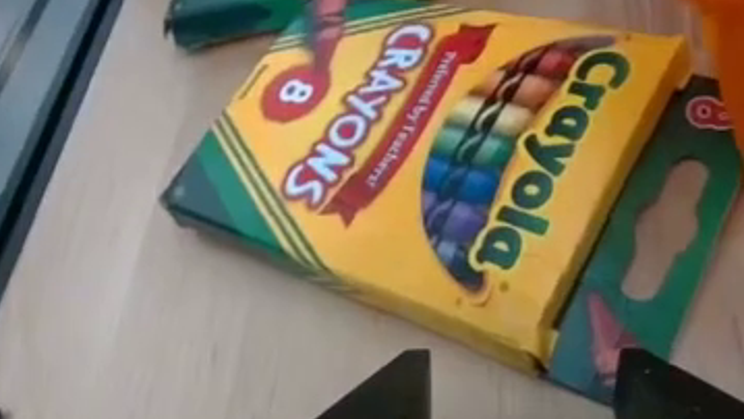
(1) Estimate the gripper-frame move that brings the fingertips to the crayon box located at (x=419, y=150). A rough figure will do. Write numbers in words.
Solution: Two centimetres to the left, then three centimetres up, then four centimetres forward.
